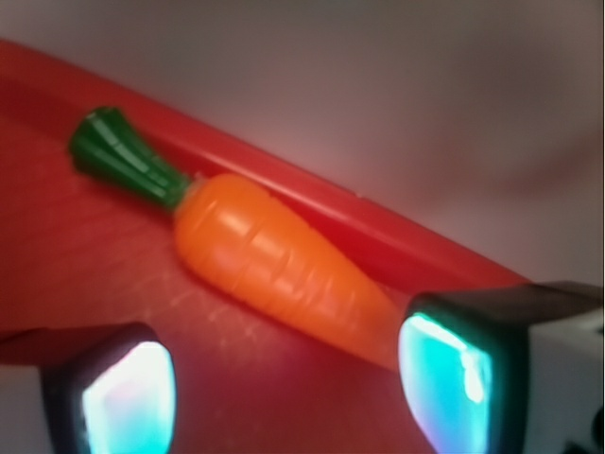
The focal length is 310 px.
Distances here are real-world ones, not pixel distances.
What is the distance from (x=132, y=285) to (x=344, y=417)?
0.076 meters

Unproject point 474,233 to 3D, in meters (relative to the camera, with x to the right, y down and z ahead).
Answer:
(0.063, 0.001, 0.102)

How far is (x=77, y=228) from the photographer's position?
90 mm

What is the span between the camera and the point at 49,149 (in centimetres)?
9.4

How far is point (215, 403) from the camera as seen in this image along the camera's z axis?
0.086m

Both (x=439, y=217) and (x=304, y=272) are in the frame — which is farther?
(x=439, y=217)

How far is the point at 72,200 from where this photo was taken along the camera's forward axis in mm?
92

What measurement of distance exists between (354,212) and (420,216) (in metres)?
0.024

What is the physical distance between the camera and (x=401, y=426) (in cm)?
9.7

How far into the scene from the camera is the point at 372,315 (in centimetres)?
8.4

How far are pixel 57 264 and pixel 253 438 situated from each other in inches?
2.96

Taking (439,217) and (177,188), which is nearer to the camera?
(177,188)

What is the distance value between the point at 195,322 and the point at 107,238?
3.6 centimetres

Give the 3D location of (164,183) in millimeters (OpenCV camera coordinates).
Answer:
(-32, -12, 79)

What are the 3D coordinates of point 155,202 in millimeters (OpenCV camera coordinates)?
(-35, -8, 81)

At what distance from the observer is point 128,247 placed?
0.092 meters

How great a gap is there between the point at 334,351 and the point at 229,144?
73 mm

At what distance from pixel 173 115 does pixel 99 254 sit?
1.85 inches

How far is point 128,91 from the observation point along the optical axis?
0.303 ft

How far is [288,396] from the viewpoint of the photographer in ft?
0.301
